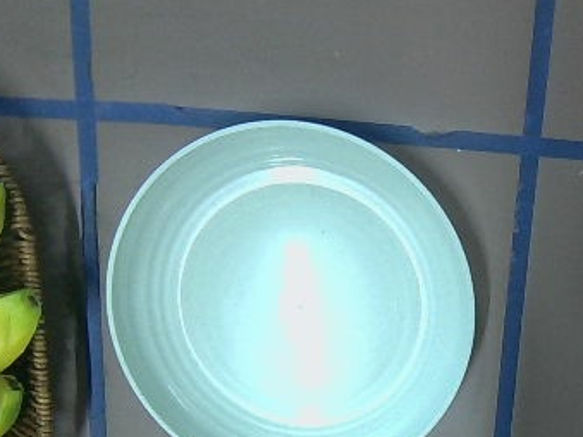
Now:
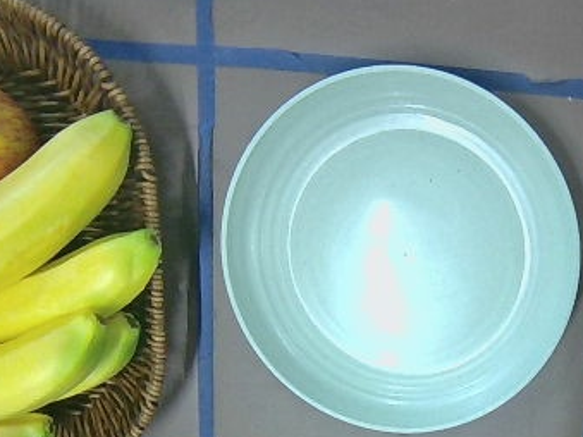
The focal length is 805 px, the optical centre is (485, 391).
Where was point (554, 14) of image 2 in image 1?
[439, 67]
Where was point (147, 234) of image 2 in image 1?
[24, 295]
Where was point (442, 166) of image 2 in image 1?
[334, 217]
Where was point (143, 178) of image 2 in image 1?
[20, 237]
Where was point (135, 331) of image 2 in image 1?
[17, 393]
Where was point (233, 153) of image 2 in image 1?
[118, 208]
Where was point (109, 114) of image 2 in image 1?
out of view
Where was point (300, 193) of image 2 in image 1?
[189, 248]
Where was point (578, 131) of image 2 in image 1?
[469, 181]
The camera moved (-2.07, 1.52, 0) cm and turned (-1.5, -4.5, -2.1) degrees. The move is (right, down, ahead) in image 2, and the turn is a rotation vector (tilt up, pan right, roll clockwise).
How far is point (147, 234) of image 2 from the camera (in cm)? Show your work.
Match in image 1: (24, 295)
Lens distortion: small
With the camera's turn undone = (24, 295) rotated by (1.5, 4.5, 2.1) degrees = (107, 263)
Disparity in x = 107 - 147 = -40 px
Pixels from centre = 107 - 485 = -378 px
Depth = (focal length * move right - pixels from centre * move ahead) / disparity = (805 * (-2.07) - (-378) * 0) / (-40) = (-1666.35 - 0) / (-40) = -1666.35 / (-40) = 41.7 cm
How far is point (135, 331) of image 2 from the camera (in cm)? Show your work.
Match in image 1: (17, 393)
Lens distortion: small
With the camera's turn undone = (17, 393) rotated by (1.5, 4.5, 2.1) degrees = (98, 357)
Disparity in x = 98 - 135 = -37 px
Pixels from centre = 98 - 485 = -387 px
Depth = (focal length * move right - pixels from centre * move ahead) / disparity = (805 * (-2.07) - (-387) * 0) / (-37) = (-1666.35 - 0) / (-37) = -1666.35 / (-37) = 45.0 cm
